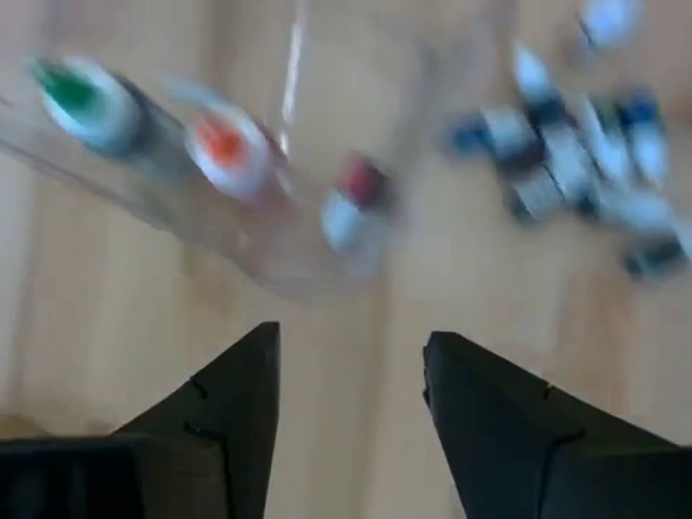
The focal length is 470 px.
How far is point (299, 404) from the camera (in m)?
0.270
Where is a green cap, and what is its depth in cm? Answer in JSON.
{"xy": [67, 85], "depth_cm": 16.7}
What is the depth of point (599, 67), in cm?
26.1
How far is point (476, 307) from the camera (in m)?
0.265
